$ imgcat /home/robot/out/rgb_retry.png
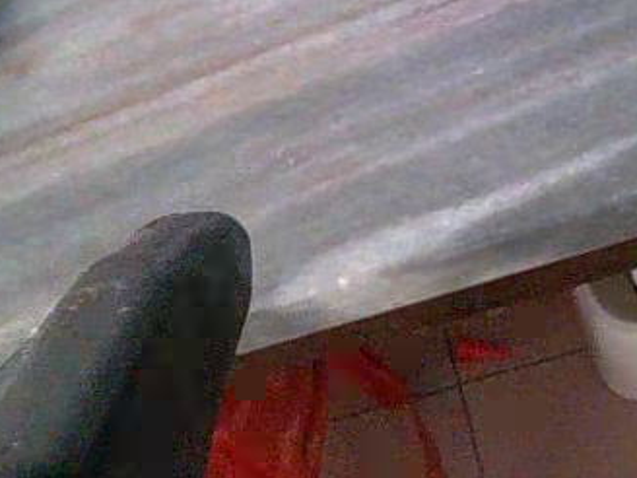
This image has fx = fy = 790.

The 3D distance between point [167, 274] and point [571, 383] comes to 82.5 cm.
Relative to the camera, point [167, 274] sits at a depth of 8.4 cm.
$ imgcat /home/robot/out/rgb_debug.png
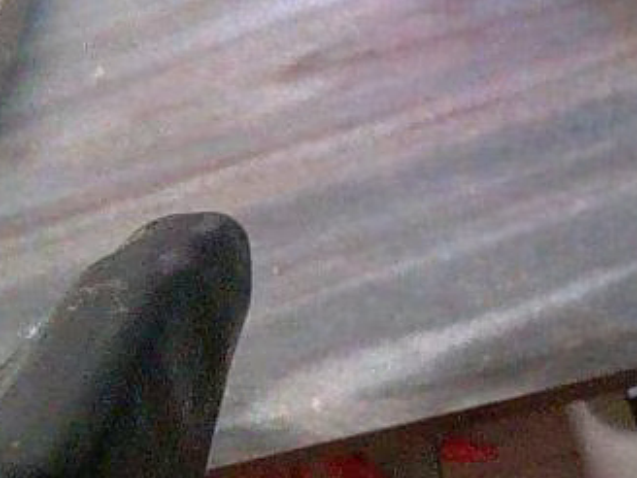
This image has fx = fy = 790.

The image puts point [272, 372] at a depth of 16.1 cm.
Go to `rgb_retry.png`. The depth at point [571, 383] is 83.9 cm.
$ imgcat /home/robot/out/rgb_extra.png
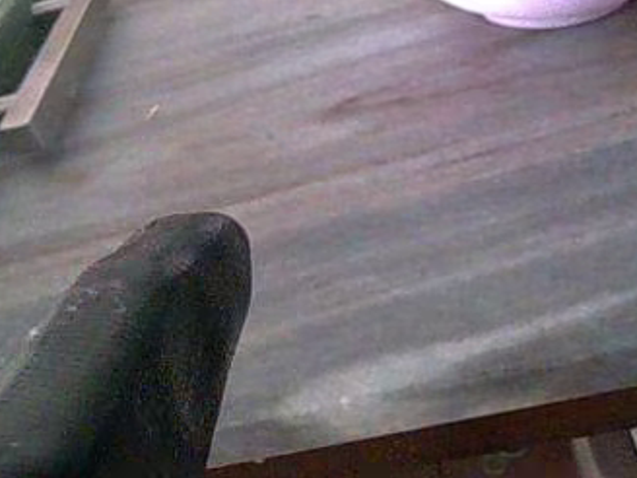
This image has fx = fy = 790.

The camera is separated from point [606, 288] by 17.2 cm.
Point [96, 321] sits 7.3 cm from the camera.
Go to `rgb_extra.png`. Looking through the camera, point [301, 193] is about 22.5 cm away.
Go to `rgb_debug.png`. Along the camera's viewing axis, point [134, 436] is 7.0 cm out.
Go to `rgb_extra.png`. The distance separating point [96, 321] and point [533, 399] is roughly 11.9 cm.
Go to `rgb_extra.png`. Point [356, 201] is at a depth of 21.6 cm.
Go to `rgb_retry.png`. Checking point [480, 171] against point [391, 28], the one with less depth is point [480, 171].
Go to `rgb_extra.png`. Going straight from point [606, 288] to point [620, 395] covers 2.4 cm.
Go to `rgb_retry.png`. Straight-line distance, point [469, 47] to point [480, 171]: 3.9 cm.
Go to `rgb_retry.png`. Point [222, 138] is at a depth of 19.4 cm.
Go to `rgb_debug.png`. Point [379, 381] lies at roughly 15.5 cm from the camera.
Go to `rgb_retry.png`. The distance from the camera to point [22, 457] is 6.2 cm.
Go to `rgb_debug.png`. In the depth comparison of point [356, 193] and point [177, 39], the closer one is point [356, 193].
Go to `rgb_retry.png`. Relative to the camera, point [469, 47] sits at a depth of 18.5 cm.
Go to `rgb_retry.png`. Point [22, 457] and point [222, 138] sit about 13.7 cm from each other.
